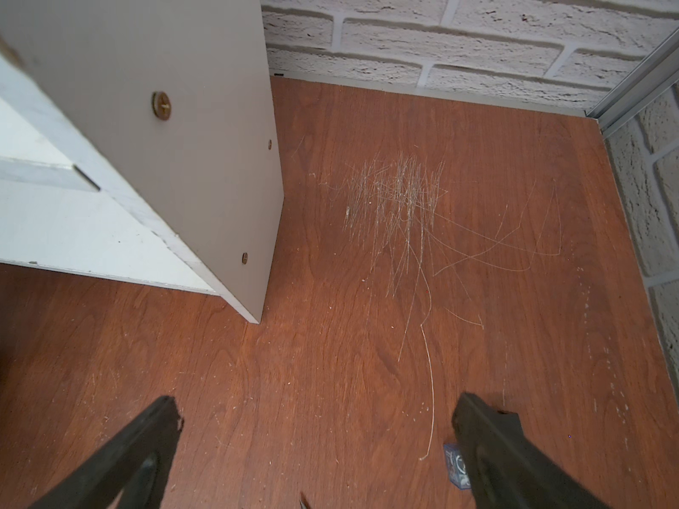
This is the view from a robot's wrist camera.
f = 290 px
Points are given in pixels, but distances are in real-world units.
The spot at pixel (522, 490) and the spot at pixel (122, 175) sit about 125 mm from each other.
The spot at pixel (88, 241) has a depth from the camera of 189 mm.
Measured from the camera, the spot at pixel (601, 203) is 392 mm away.
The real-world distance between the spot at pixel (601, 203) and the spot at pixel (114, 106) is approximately 512 mm.
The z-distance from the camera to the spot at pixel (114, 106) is 68 mm.
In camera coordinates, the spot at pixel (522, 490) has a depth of 71 mm.
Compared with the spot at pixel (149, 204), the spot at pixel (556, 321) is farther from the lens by 244 mm.
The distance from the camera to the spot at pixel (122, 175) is 73 mm.
